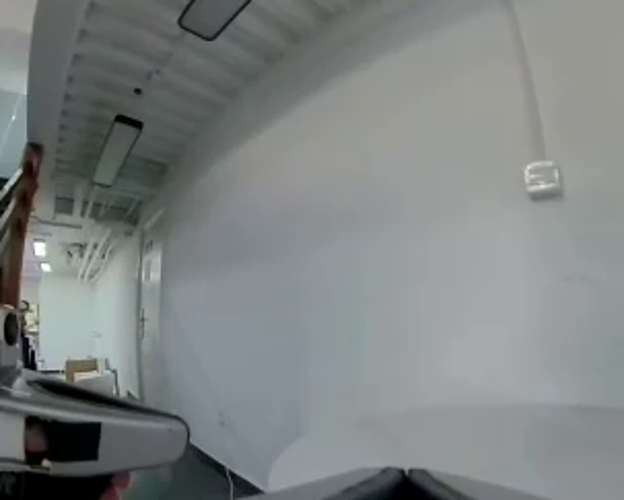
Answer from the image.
camera to the spot at (x=382, y=354) distance pls
(in cm) Use a full sentence.
Seen from the camera, the spot at (x=382, y=354) lies at a depth of 96.5 cm.

Which one's further back, the spot at (x=587, y=313) or the spot at (x=577, y=118)? Use a full sentence.
Measured from the camera, the farther of the spot at (x=587, y=313) and the spot at (x=577, y=118) is the spot at (x=577, y=118).

What is the depth value of the spot at (x=394, y=171), in cm? Tell me briefly.
The depth of the spot at (x=394, y=171) is 106.8 cm.

distance from camera to the spot at (x=410, y=105), in cm? Use a full sentence.
The distance from the camera to the spot at (x=410, y=105) is 107.4 cm.

